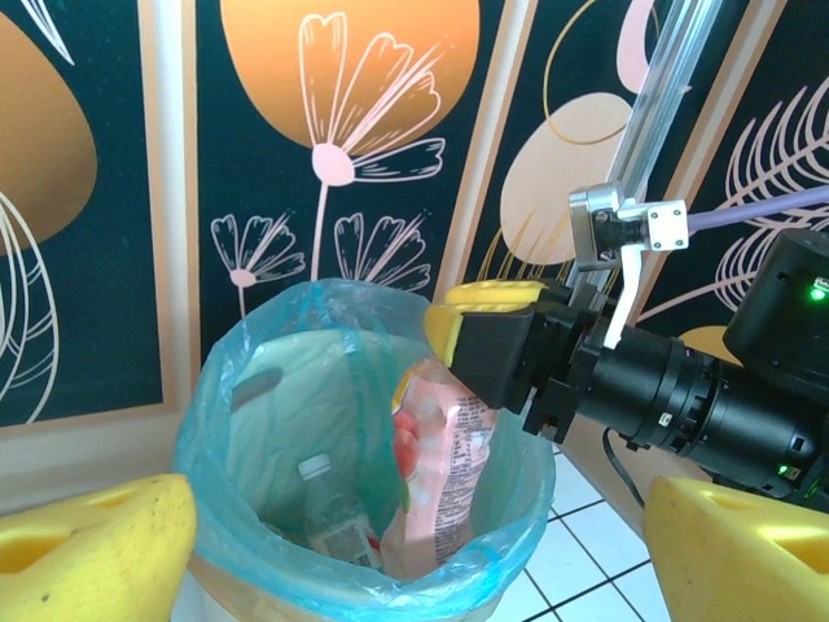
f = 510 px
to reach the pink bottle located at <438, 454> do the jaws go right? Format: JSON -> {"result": true}
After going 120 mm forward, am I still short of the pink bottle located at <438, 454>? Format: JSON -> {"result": true}
